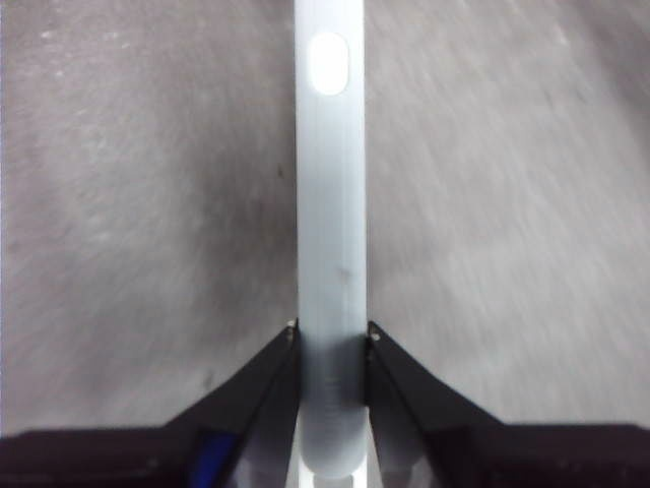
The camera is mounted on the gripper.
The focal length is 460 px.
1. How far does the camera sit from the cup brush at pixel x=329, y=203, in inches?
Roughly 4.5 in.
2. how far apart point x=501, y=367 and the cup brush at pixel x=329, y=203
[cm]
Roughly 18.9 cm.
